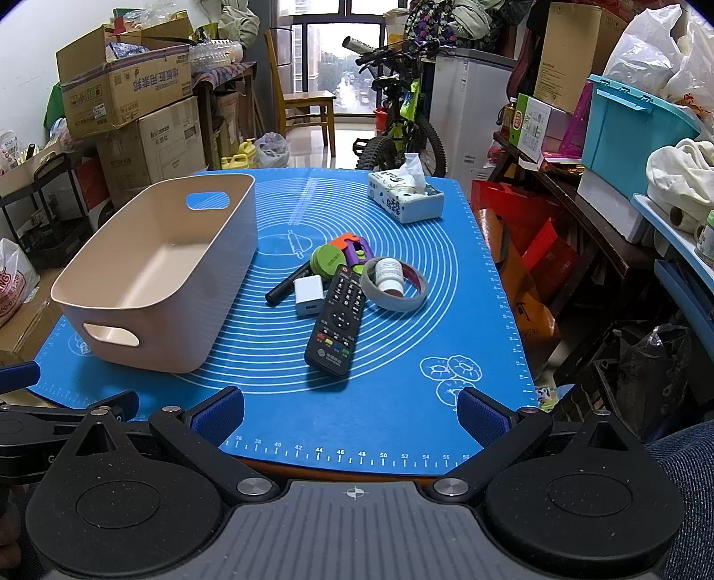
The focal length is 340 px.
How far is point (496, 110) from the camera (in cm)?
124.5
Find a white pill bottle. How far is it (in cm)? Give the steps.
Position in the image: (388, 271)
Opposite edges: (375, 277), (403, 277)
Apparent size = 403 - 375 = 28 px
True size ≈ 3.6 cm
Depth = focal length * true size / apparent size = 340 * 3.6 / 28 = 43.7 cm
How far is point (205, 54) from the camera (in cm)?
100.4
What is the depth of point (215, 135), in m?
1.419
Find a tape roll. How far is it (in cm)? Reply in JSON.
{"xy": [392, 303], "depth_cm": 40.4}
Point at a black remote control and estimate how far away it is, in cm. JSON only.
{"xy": [333, 339], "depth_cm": 35.2}
